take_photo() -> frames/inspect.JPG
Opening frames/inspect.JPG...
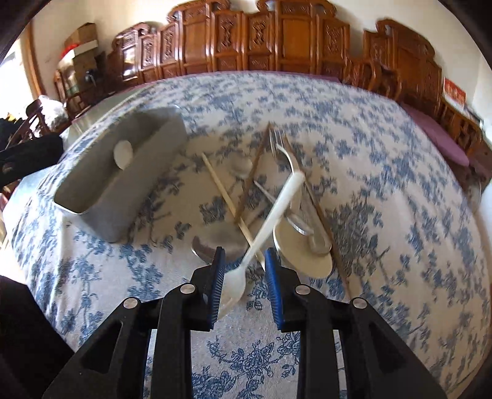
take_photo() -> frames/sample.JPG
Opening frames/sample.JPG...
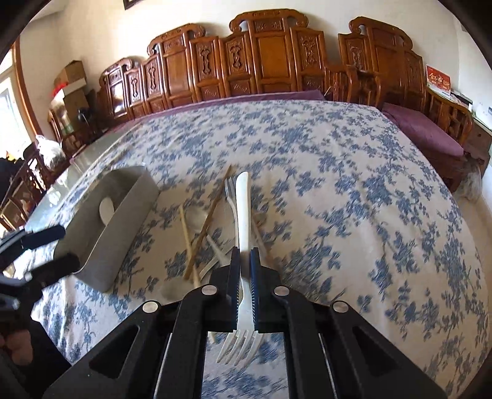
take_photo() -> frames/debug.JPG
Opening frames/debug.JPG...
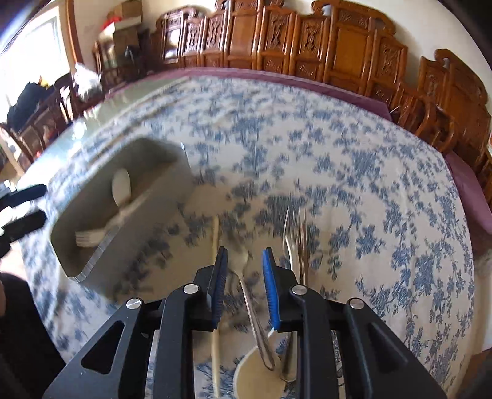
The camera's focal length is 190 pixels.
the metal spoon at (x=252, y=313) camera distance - 15.6 cm.
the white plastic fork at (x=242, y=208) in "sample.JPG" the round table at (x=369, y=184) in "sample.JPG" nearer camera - The white plastic fork.
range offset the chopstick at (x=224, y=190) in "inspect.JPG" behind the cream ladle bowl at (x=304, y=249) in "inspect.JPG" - 5.5 cm.
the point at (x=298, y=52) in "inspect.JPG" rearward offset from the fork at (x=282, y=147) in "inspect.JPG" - 63.6 cm.
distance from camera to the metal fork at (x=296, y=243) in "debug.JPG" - 19.9 cm.
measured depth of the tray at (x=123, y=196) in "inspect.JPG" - 16.3 cm.
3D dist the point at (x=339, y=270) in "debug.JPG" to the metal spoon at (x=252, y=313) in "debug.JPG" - 10.2 cm.
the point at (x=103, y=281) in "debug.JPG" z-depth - 14.6 cm.
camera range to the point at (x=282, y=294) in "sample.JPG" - 7.7 cm.
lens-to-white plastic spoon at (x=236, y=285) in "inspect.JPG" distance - 14.1 cm.
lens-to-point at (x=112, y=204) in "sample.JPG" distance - 28.0 cm.
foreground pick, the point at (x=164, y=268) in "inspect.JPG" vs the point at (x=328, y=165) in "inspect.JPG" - The point at (x=164, y=268) in "inspect.JPG".
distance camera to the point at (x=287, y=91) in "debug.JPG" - 47.1 cm.
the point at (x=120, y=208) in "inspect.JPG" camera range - 16.1 cm.
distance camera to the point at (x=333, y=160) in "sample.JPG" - 29.9 cm.
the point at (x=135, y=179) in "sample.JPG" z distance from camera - 31.0 cm.
